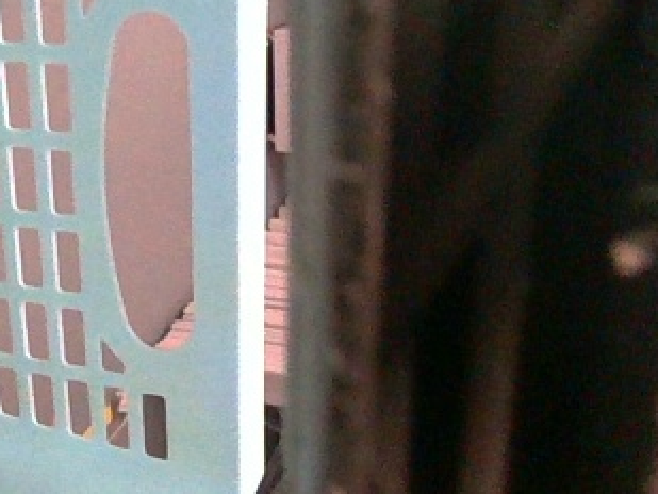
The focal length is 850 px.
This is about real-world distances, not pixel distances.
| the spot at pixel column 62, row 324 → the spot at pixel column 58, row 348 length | 0.8 cm |
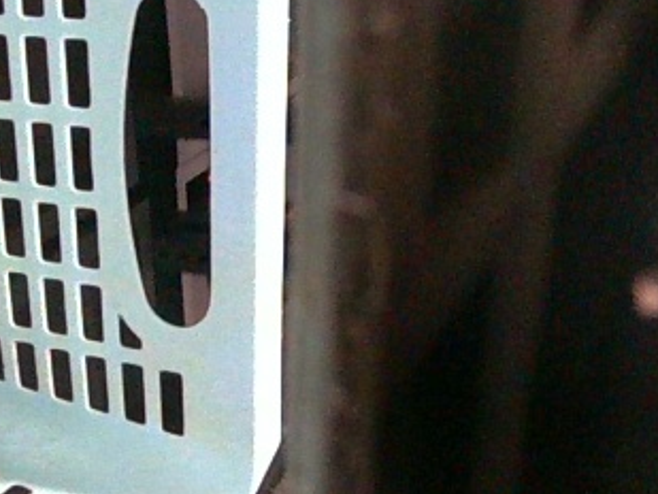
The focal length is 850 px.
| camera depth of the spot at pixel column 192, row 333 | 28.2 cm |
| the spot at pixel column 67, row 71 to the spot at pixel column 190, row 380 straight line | 11.2 cm |
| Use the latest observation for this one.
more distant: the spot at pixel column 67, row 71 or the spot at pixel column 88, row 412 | the spot at pixel column 88, row 412 |
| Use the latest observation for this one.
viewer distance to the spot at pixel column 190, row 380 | 28.8 cm |
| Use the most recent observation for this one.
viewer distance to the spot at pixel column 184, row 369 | 28.8 cm |
